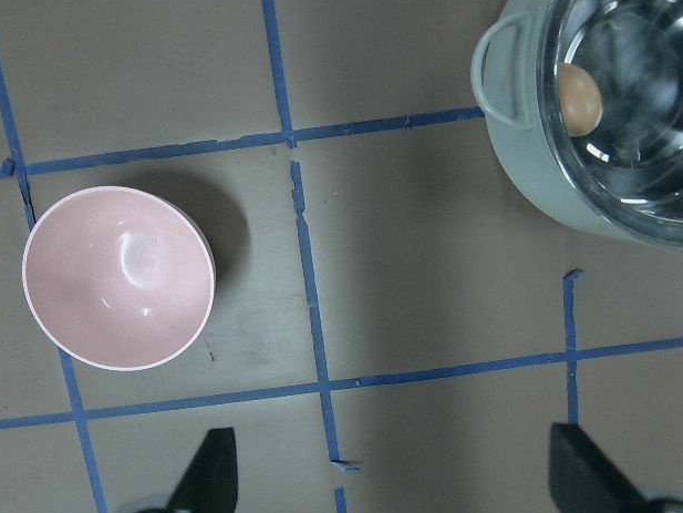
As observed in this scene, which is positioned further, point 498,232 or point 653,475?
point 653,475

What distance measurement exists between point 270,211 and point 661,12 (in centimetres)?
35.3

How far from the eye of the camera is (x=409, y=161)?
17.88 inches

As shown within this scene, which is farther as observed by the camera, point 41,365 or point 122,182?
point 41,365

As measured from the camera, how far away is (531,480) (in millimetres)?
515

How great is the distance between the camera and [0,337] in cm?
48.7

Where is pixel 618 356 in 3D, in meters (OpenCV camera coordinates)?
(0.266, 0.096, 0.489)

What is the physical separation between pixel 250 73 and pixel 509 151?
0.225 m

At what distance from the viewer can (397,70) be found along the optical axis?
0.439 meters

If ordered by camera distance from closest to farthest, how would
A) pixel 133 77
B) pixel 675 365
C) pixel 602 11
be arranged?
1. pixel 602 11
2. pixel 133 77
3. pixel 675 365

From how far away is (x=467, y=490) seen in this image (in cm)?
51.7

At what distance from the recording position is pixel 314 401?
0.499 m

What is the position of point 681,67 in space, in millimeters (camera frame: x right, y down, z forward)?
(270, -151, 402)

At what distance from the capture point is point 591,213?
13.17 inches

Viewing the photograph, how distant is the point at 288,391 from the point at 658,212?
35.6 centimetres

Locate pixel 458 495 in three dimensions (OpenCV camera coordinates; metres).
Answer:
(0.119, 0.242, 0.518)

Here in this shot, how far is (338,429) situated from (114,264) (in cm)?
26.0

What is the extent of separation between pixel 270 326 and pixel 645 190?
1.124 ft

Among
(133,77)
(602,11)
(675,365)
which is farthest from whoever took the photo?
(675,365)

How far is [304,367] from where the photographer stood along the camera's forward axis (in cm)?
49.2

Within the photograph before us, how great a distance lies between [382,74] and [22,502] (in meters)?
0.545

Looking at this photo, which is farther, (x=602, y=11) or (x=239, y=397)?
(x=239, y=397)

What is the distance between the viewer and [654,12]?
0.392 m
